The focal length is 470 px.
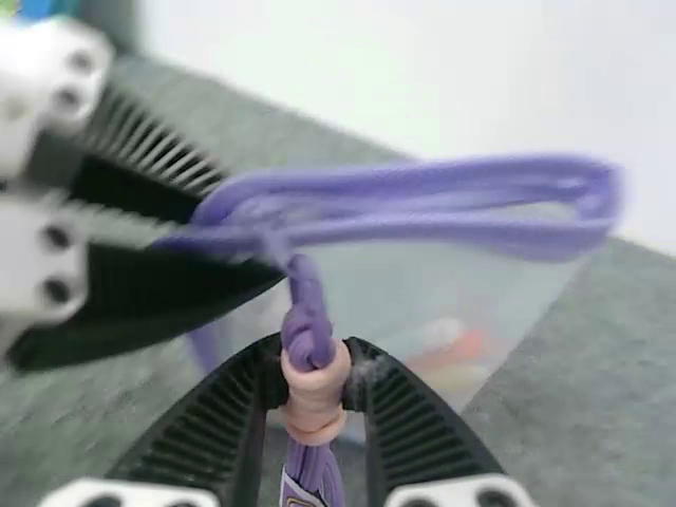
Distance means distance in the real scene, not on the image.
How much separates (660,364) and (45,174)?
44.5 centimetres

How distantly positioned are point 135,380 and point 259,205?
0.702ft

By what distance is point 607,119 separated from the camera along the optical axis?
457 millimetres

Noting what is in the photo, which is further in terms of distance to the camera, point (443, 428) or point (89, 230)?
point (89, 230)

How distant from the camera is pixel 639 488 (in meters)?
0.307

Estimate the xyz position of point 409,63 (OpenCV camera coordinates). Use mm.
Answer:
(62, -195, 489)

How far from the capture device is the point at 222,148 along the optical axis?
1.576 feet

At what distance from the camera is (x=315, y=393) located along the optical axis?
0.329 feet

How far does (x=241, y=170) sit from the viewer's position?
0.462 metres

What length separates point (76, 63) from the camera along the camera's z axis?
105 millimetres

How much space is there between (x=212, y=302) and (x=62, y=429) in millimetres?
208

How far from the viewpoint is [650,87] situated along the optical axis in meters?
0.430

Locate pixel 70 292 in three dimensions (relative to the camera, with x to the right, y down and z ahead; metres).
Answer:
(-0.052, 0.007, 0.089)

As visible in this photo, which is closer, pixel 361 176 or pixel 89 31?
pixel 361 176

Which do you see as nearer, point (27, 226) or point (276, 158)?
point (27, 226)

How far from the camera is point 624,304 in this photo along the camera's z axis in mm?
435

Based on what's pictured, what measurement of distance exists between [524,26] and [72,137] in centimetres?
44.1
